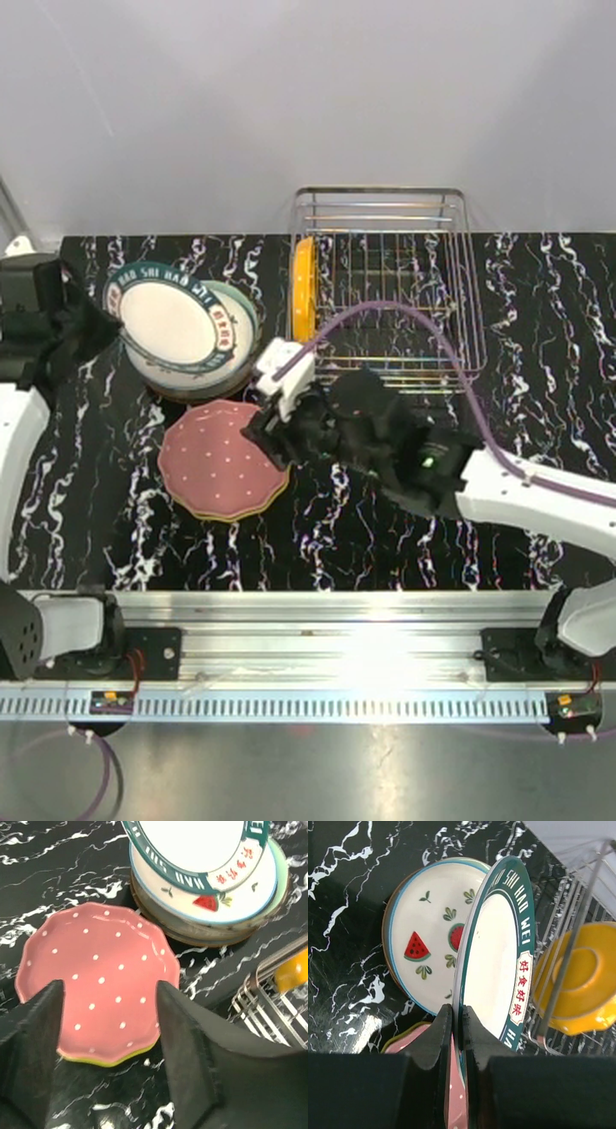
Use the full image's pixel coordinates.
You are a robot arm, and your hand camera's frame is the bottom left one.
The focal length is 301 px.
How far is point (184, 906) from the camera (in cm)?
37.9
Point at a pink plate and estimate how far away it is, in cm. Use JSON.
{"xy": [94, 972], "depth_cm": 37.5}
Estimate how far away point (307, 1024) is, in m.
0.394
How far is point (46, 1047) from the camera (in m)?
0.114
